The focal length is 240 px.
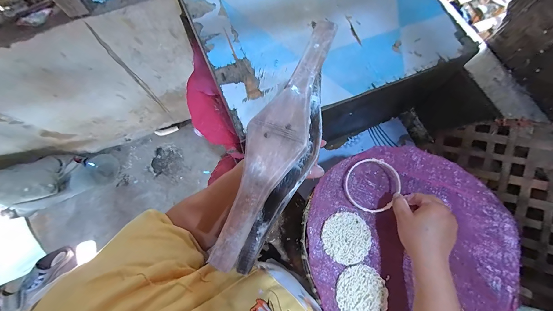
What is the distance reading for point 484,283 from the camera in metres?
0.377

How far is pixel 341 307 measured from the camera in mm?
355

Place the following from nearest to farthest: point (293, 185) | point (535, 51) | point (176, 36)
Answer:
point (293, 185), point (535, 51), point (176, 36)

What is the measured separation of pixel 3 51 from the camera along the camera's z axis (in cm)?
73.4

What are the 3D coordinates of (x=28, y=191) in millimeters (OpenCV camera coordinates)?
(-1102, 158, 1057)

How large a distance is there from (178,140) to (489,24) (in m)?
1.481

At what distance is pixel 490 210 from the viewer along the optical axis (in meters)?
0.411

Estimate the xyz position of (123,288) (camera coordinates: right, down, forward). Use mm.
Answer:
(-127, 110, 197)

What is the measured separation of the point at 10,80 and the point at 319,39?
1142mm

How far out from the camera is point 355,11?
20.01 inches

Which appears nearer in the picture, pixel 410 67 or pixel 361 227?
pixel 361 227

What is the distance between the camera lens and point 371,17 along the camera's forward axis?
50.5 centimetres

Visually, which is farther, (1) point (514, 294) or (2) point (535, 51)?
(2) point (535, 51)

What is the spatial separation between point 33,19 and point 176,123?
2.525ft

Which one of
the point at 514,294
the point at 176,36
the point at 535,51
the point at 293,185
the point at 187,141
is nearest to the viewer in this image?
the point at 293,185

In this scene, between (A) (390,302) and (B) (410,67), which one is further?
(B) (410,67)

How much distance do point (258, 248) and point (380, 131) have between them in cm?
57.2

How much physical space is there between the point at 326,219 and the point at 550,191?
1.497 feet

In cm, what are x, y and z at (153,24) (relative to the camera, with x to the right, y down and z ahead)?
(-43.9, -46.9, 84.9)

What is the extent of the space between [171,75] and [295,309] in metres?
1.113

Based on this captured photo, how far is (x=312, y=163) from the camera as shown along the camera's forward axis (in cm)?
24.8

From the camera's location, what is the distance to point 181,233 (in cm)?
32.7

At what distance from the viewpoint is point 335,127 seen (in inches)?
21.11
